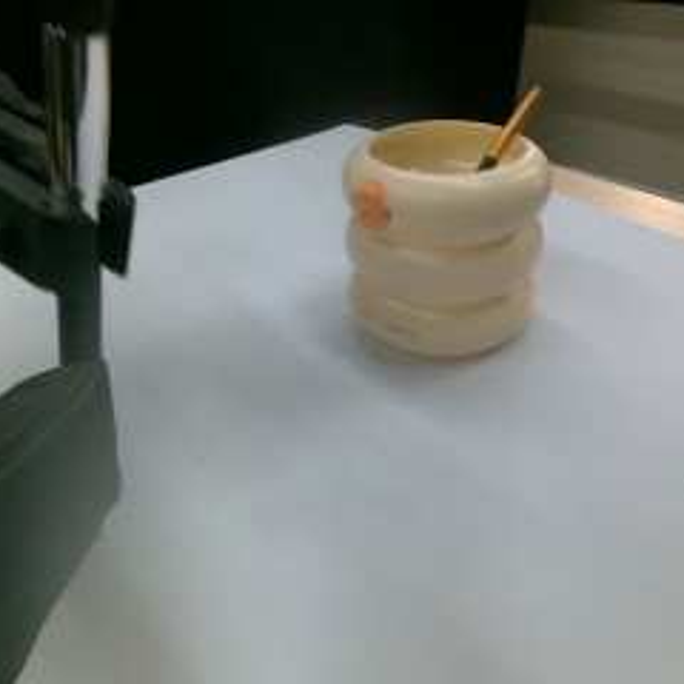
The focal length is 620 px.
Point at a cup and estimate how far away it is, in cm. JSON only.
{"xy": [443, 232], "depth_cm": 27.7}
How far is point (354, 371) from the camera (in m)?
0.32
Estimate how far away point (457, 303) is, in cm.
30.0
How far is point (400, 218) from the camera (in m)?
0.28
